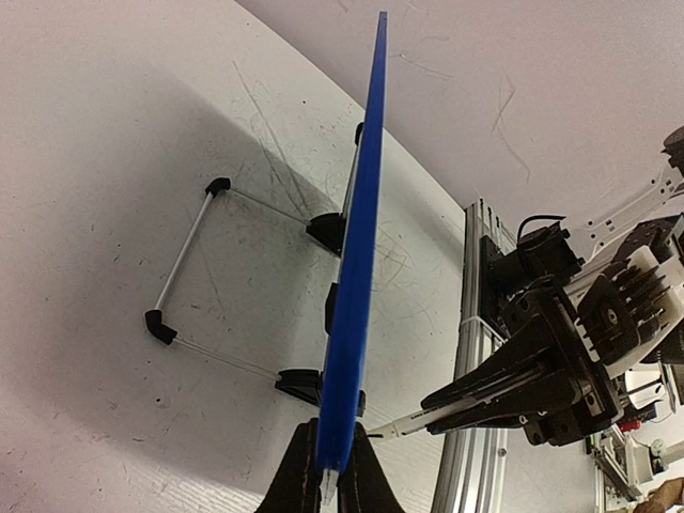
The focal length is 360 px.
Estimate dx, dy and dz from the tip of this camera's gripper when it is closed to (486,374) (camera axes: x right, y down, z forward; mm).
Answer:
(81, 14, 80)

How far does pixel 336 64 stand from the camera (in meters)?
0.593

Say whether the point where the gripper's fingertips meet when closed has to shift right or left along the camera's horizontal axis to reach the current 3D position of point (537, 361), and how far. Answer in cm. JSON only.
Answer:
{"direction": "right", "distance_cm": 11.4}

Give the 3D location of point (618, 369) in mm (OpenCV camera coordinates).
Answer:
(160, 67, 153)

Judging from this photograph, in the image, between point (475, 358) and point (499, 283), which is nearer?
point (475, 358)

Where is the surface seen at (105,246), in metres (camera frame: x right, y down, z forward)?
(-0.162, -0.002, 0.224)

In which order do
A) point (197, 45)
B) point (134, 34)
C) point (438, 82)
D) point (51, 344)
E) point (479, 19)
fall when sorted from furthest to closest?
point (438, 82) → point (479, 19) → point (197, 45) → point (134, 34) → point (51, 344)

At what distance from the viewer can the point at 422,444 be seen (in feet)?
1.037

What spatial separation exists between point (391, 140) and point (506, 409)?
1.734 ft

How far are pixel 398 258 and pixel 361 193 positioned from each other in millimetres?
367

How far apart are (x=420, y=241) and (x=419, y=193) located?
0.363ft

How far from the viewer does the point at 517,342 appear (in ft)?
0.582

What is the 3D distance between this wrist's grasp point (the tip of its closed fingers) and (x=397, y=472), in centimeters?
24.5

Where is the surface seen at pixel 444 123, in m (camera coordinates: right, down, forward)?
(0.200, -0.228, 0.609)

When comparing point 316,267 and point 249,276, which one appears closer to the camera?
point 249,276

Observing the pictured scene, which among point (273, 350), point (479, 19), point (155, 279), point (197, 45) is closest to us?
point (155, 279)

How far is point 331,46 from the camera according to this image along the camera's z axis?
57.8 centimetres

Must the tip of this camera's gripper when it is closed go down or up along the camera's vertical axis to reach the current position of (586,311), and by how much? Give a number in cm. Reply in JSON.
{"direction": "up", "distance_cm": 2.2}

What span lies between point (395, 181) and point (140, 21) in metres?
0.432

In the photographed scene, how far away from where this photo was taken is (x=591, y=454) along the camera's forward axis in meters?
0.568

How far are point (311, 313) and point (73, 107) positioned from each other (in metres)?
0.289

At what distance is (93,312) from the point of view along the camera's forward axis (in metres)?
0.198

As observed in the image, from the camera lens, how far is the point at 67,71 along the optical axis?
26.2cm

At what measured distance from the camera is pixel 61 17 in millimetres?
279

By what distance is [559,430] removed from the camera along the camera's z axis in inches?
6.88

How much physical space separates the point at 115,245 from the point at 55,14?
1.059ft

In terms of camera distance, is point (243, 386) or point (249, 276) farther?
point (249, 276)
